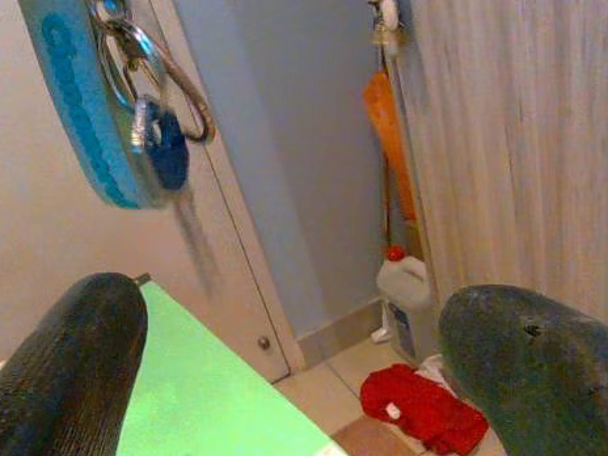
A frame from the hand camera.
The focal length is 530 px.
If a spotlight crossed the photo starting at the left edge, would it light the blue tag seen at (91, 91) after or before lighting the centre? before
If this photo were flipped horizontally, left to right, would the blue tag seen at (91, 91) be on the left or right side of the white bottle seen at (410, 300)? right
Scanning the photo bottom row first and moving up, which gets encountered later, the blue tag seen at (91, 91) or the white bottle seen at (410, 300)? the blue tag
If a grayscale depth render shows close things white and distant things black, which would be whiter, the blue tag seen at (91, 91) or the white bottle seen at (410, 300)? the blue tag
